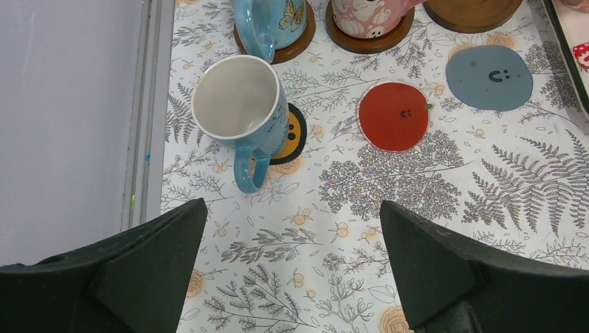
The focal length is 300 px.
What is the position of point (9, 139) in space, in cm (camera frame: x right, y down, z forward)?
(-27.8, -3.0, 28.7)

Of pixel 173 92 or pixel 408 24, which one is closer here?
pixel 408 24

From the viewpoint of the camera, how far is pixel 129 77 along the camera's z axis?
1.522 ft

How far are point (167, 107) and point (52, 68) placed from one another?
0.128 meters

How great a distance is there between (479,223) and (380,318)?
13.5 cm

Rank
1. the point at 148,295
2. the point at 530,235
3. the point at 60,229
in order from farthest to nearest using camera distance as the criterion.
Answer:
the point at 60,229
the point at 530,235
the point at 148,295

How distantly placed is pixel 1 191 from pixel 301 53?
0.348 metres

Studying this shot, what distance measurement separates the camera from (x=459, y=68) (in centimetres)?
34.2

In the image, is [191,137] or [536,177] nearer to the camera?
[536,177]

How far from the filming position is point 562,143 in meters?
0.300

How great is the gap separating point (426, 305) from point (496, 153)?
27.6 cm

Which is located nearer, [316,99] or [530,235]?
[530,235]

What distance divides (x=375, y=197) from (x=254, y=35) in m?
0.206

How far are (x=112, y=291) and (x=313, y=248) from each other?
10.03 inches

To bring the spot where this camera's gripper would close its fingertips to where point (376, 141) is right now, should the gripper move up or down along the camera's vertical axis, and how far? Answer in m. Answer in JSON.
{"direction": "up", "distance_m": 0.050}

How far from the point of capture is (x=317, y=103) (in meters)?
0.361

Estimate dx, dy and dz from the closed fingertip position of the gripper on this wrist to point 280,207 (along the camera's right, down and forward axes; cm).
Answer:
(-1.5, 2.3, 18.4)

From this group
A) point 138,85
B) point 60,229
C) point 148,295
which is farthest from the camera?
point 138,85

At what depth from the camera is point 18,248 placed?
286 mm

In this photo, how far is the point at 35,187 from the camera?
307 millimetres

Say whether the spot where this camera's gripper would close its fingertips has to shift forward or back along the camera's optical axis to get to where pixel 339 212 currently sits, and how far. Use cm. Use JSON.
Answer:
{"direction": "forward", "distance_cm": 17.1}

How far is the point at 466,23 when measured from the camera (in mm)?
348

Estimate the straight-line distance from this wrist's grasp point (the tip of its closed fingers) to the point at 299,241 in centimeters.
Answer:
18.0

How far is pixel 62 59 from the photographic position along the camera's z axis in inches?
13.90

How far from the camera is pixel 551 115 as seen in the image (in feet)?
1.016

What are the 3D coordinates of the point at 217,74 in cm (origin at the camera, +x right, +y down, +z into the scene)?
(-7.2, -8.8, 27.5)

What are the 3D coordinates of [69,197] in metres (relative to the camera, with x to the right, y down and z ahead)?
(-0.264, 0.032, 0.344)
